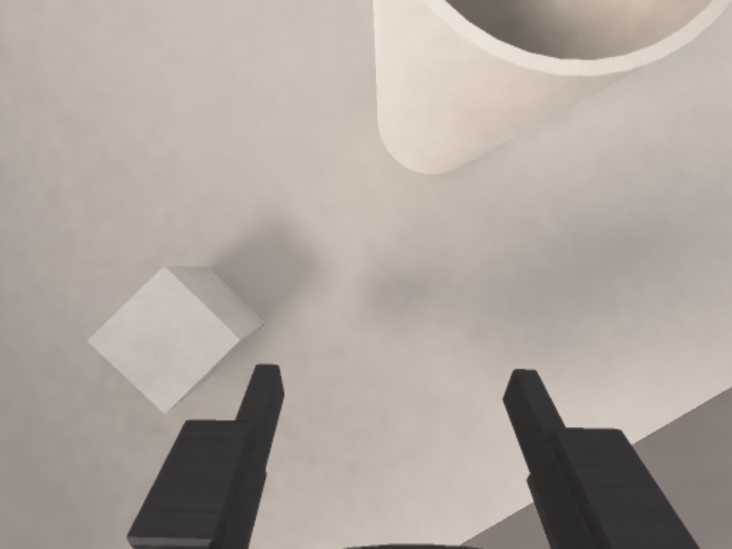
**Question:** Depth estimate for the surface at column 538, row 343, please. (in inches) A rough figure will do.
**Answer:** Roughly 7in from the viewpoint.

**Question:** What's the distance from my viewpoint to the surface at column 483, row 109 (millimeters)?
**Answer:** 86mm.

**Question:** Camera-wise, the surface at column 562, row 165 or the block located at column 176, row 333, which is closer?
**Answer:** The block located at column 176, row 333 is nearer.

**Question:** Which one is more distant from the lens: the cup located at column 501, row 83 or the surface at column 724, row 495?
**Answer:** The farther one is the surface at column 724, row 495.

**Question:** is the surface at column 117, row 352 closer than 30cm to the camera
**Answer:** Yep

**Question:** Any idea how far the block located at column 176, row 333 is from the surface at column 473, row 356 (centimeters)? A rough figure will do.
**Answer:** Roughly 14cm.

